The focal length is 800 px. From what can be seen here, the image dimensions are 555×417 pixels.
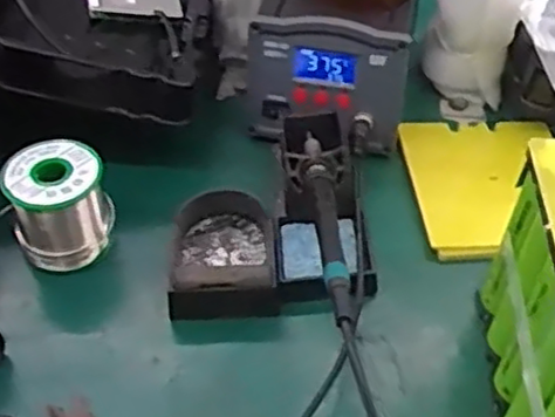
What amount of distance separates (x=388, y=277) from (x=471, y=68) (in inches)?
8.82

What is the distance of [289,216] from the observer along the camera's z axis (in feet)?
1.983

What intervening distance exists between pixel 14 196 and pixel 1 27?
139 mm

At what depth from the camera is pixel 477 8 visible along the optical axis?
25.59 inches

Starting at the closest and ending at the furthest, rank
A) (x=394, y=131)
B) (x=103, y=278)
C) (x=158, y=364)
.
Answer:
(x=158, y=364) < (x=103, y=278) < (x=394, y=131)

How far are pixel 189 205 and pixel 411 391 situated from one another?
214 mm

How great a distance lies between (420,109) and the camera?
0.721m

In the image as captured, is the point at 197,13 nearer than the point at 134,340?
No

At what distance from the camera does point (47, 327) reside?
1.852 ft

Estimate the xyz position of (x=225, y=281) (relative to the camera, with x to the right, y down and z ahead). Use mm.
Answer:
(-35, 49, 539)

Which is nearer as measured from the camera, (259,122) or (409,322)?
(409,322)

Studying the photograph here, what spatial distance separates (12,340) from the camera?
547 mm

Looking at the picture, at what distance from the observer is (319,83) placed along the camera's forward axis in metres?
0.652

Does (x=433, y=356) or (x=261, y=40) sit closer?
(x=433, y=356)

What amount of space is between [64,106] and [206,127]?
0.133m

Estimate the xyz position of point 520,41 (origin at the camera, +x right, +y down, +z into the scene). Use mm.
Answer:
(209, -144, 686)

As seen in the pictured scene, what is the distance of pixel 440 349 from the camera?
0.549 metres

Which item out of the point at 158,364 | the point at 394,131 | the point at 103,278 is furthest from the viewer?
the point at 394,131

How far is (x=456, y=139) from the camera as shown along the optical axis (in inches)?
27.00

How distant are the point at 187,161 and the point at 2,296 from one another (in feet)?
0.618

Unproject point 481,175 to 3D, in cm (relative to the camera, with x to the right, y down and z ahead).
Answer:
(16.7, -2.7, 65.4)

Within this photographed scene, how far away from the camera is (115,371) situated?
1.764 feet

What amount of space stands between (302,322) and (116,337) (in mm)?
130
